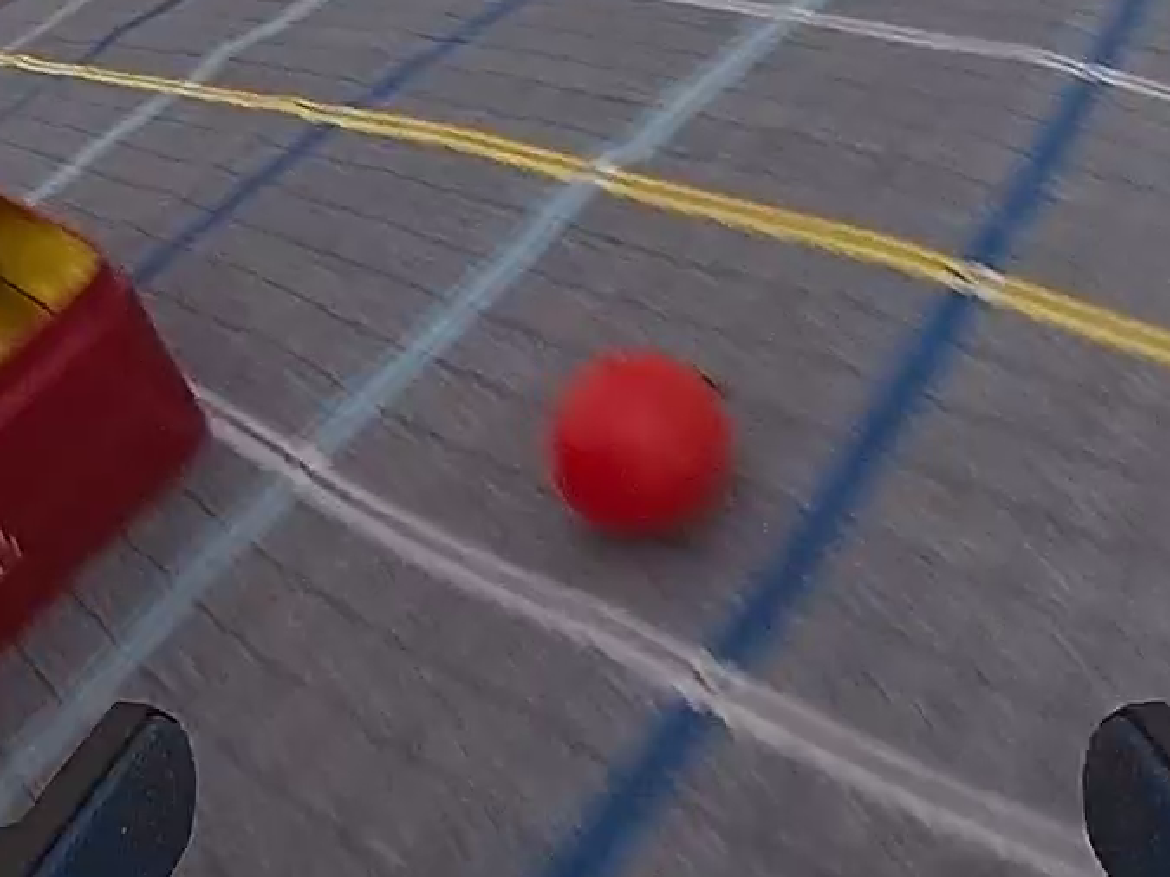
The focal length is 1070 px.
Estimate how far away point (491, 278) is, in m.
0.252
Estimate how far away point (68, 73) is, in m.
0.427
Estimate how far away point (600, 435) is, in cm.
17.9
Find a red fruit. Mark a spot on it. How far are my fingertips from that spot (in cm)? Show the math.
Where the fingertips would meet: at (649, 697), depth ≈ 12.9 cm
Red fruit: at (640, 434), depth ≈ 17.8 cm
Forward = object depth - fingertip depth = 17.8 - 12.9 = 4.9 cm
Right of the fingertips ≈ -0.1 cm
Down from the fingertips ≈ -3.1 cm
Straight-line distance = √(forward² + right² + down²) = √(4.9² + (-0.1)² + (-3.1)²) = 5.8 cm
